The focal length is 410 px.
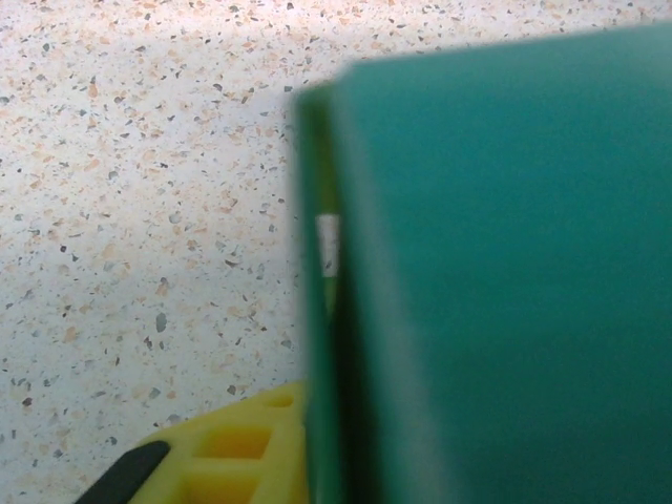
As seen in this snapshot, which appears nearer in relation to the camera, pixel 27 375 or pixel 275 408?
pixel 275 408

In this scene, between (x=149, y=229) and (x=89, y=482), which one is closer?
(x=89, y=482)

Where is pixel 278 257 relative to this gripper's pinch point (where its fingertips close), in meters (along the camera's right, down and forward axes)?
(-0.019, -0.032, 0.035)

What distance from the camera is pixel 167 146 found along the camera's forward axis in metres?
0.141

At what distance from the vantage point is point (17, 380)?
0.379ft

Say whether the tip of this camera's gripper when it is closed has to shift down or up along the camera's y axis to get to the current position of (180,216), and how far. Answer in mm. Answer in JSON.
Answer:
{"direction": "up", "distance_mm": 45}

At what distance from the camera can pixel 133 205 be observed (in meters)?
0.133

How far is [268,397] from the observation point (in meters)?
0.080

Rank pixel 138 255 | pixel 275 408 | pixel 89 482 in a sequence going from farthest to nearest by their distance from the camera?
pixel 138 255 → pixel 89 482 → pixel 275 408

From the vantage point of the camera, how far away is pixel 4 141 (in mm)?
141

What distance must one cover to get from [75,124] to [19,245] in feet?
0.152

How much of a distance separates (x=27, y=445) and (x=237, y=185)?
3.71 inches

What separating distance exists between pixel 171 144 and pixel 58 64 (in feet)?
0.194

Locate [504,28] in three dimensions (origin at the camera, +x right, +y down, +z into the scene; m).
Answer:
(0.066, -0.087, 0.158)

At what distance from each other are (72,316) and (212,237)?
0.047m

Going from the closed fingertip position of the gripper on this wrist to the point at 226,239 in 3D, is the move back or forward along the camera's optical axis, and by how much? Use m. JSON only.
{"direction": "forward", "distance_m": 0.037}

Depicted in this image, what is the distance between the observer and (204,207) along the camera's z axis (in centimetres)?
13.3

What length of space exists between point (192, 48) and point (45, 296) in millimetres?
102

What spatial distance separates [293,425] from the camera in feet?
0.224

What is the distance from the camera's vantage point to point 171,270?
12.6 cm

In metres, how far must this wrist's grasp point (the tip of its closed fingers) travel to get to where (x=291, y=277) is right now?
0.044

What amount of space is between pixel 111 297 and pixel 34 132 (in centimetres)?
7.0

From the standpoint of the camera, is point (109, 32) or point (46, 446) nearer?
point (46, 446)

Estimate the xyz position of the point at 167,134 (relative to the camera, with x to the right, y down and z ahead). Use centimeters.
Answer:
(-5.9, -4.1, 14.2)

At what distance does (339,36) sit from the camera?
0.514ft

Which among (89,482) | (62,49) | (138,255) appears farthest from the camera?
(62,49)

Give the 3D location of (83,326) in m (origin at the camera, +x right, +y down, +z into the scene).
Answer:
(-0.075, 0.022, 0.121)
